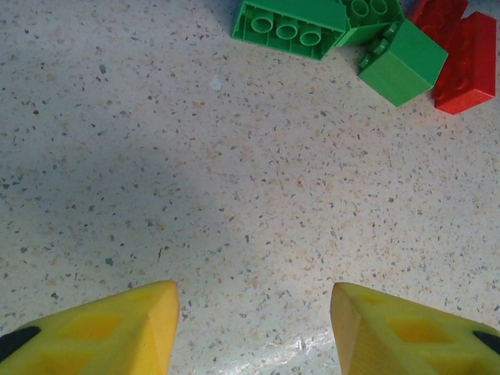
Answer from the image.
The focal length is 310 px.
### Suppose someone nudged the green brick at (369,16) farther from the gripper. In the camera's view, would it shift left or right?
right

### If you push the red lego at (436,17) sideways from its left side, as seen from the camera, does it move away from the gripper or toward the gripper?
away from the gripper

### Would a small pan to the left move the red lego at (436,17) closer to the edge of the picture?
yes

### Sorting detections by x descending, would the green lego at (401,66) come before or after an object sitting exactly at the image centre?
before

